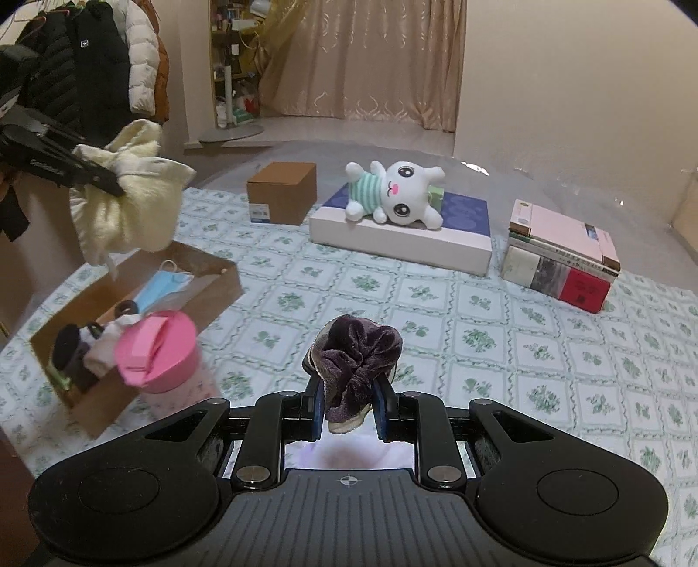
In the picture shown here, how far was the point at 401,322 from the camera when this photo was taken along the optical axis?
487mm

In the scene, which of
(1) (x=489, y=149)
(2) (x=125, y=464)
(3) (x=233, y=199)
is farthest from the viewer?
(1) (x=489, y=149)

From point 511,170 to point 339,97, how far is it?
4.289ft

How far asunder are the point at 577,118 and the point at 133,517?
5.129 ft

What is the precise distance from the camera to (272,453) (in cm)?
6.4

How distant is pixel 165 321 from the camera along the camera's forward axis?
11.17 inches

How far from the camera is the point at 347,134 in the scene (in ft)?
5.093

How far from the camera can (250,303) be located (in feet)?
1.696

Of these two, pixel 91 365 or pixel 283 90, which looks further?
pixel 283 90

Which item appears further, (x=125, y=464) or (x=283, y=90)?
(x=283, y=90)

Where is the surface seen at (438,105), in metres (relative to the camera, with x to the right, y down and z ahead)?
(0.553, -1.204, 1.684)

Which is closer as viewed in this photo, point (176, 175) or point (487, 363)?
point (176, 175)

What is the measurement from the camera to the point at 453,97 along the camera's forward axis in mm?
1605

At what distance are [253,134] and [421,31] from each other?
3.979 ft

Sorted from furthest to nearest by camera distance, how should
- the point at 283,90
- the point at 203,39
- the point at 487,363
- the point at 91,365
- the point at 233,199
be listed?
1. the point at 283,90
2. the point at 203,39
3. the point at 233,199
4. the point at 487,363
5. the point at 91,365

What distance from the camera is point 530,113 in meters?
1.020

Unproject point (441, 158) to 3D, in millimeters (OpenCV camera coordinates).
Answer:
(368, -563, 1164)

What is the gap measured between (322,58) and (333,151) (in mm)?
1177

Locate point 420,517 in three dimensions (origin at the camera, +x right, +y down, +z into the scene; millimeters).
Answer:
(12, 36, 45)

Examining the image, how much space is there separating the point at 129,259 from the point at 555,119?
59.46 inches

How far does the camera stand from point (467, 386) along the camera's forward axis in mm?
395

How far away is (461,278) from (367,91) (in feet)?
5.946

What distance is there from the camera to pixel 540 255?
520mm
